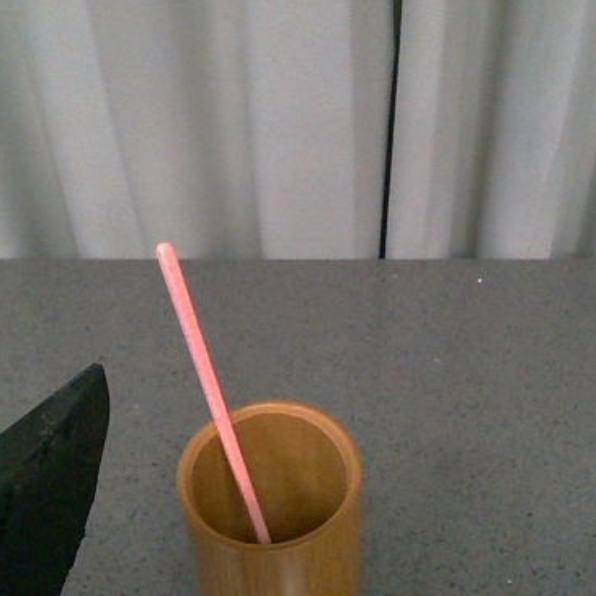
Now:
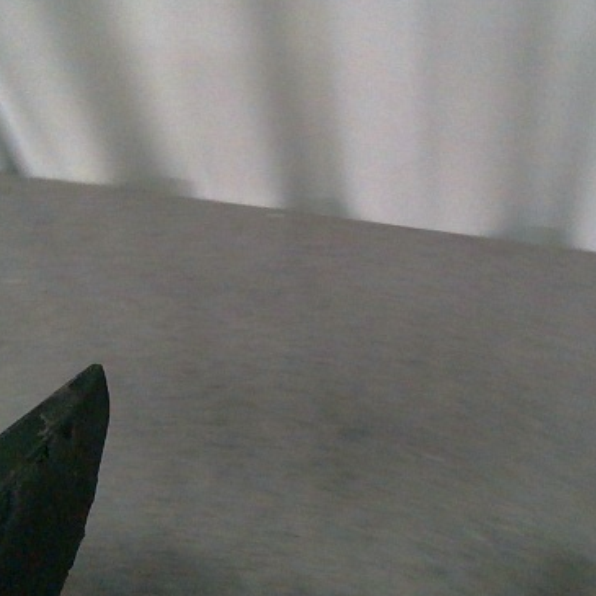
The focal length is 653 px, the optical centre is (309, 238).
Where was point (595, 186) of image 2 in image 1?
[262, 205]
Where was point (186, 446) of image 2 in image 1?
out of view
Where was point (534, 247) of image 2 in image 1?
[227, 261]
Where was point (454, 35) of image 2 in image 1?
[132, 86]
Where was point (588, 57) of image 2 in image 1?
[239, 106]
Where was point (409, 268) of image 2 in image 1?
[123, 285]
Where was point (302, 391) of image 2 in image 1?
[19, 378]
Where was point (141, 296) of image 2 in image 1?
out of view
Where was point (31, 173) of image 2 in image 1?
out of view
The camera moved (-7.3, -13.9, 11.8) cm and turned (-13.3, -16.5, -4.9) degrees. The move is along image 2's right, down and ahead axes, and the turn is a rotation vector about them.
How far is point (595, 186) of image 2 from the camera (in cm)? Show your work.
Same point in image 1: (262, 205)
Lens distortion: small
With the camera's turn undone = (262, 205) rotated by (13.3, 16.5, 4.9) degrees = (465, 49)
Parallax in y = 49 - 186 = -137 px
Pixels from centre = 49 - 238 = -189 px
Depth = (focal length × move down - pixels from centre × move ahead) / parallax = (653 × (-13.9) - (-189) × 11.8) / (-137) = (-9076.7 - (-2230.2)) / (-137) = -6846.5 / (-137) = 50.0 cm
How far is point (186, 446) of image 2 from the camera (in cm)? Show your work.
Same point in image 1: out of view, so can't triangulate
Depth by eye ≈ 44.3 cm
